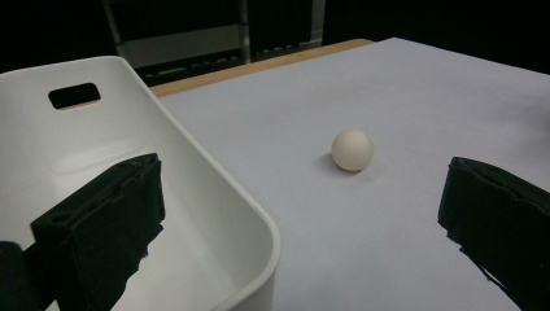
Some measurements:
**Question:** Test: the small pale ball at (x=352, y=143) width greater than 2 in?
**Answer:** No.

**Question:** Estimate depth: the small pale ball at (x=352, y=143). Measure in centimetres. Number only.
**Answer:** 25.9

